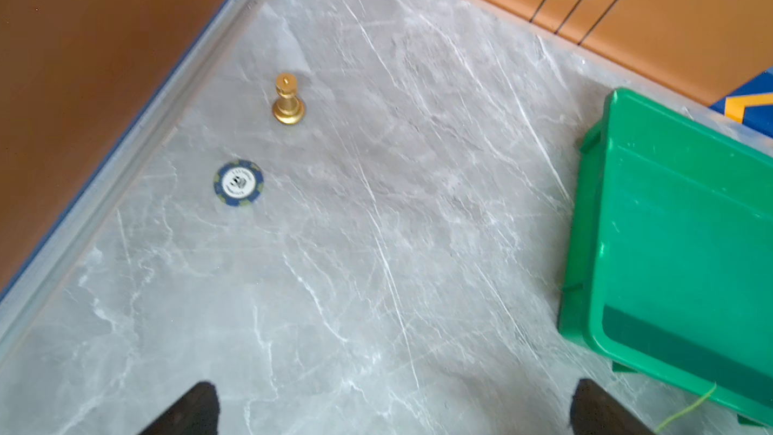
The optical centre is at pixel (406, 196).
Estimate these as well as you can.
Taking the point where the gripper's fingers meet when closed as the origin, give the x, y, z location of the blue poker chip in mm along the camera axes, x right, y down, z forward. (-138, -60, 220)
